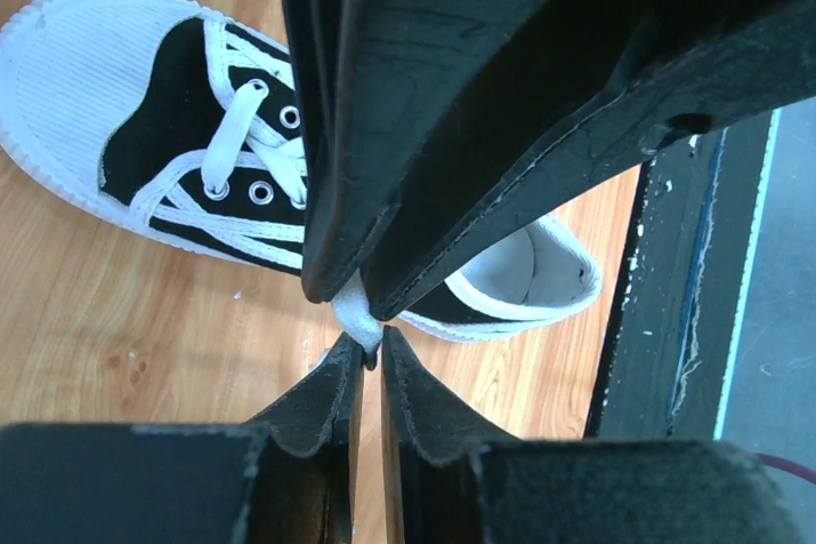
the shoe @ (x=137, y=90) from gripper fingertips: 121mm
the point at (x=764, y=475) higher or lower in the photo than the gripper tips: lower
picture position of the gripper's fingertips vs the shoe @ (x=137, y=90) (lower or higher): lower
